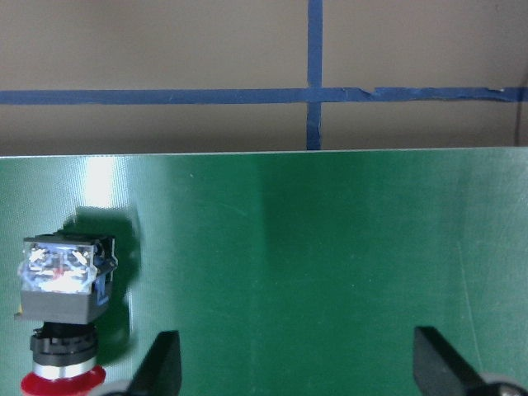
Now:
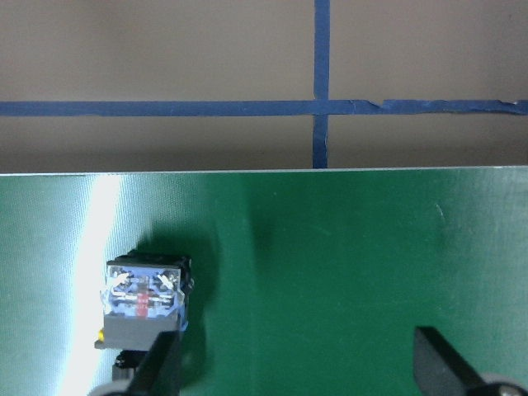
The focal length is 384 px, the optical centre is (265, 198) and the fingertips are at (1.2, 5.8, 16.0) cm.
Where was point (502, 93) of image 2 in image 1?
[489, 81]
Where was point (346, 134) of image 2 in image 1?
[339, 121]
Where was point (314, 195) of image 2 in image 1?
[310, 177]
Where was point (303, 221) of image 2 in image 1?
[300, 203]
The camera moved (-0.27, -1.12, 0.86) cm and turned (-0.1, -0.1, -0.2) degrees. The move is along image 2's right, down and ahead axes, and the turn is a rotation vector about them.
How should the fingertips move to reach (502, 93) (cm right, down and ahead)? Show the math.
Match in image 1: (489, 81)
Lens distortion: small
With the camera's turn undone = (489, 81) rotated by (0.1, 0.1, 0.2) degrees = (490, 81)
Shift in x = 490 - 502 = -12 px
Pixels from centre = 490 - 265 = 225 px
Depth = (focal length * move right - pixels from centre * move ahead) / shift = (384 * (-0.27) - 225 * 0.86) / (-12) = (-103.68 - 193.5) / (-12) = -297.18 / (-12) = 24.8 cm
Right of the camera = (x - centre x) * depth / focal length = (502 - 265) * 24.8 / 384 = 15.3 cm
Down from the camera = (y - centre y) * depth / focal length = (93 - 198) * 24.8 / 384 = -6.8 cm
From the fingertips = (right, down, depth) - fingertips = (15.3, -6.8, 24.8) - (1.2, 5.8, 16.0) = (14.1, -12.6, 8.8) cm
Between the fingers? no
